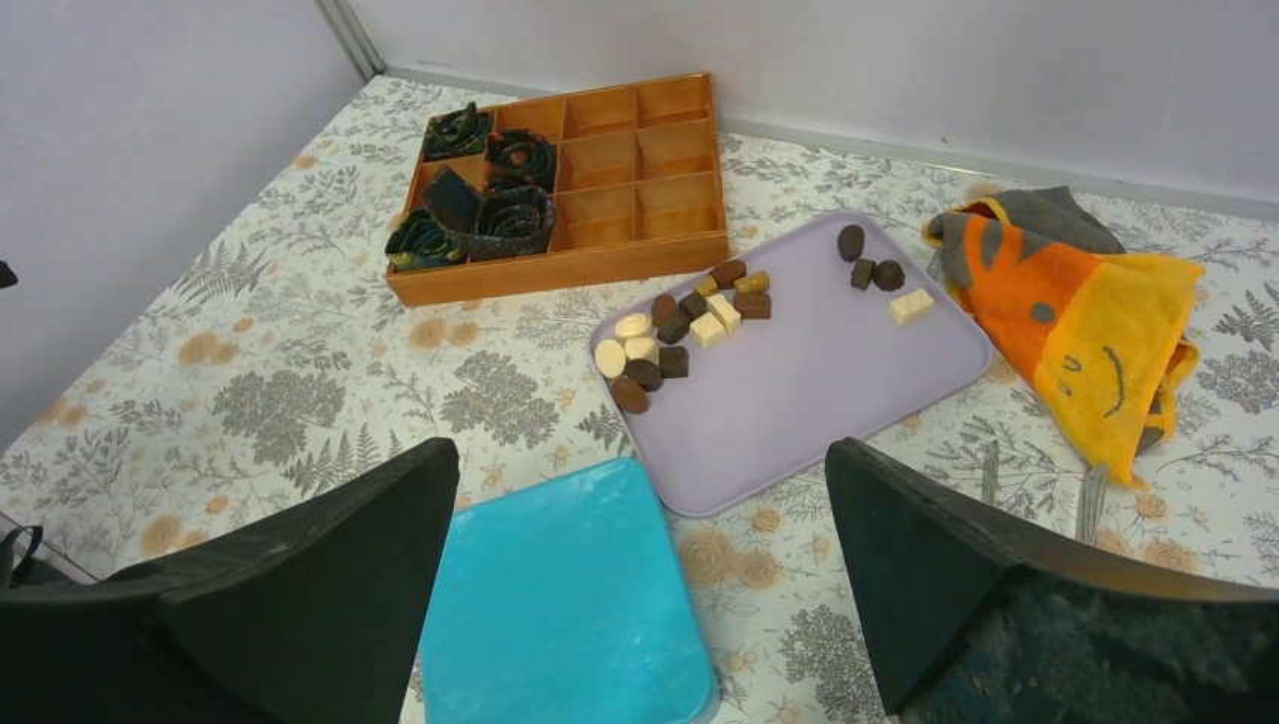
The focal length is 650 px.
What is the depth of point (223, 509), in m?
0.601
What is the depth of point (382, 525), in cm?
10.6
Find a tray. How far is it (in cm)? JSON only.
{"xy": [819, 373], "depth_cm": 56.4}
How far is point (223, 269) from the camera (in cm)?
78.2
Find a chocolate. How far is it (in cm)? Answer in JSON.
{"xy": [753, 305], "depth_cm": 59.5}
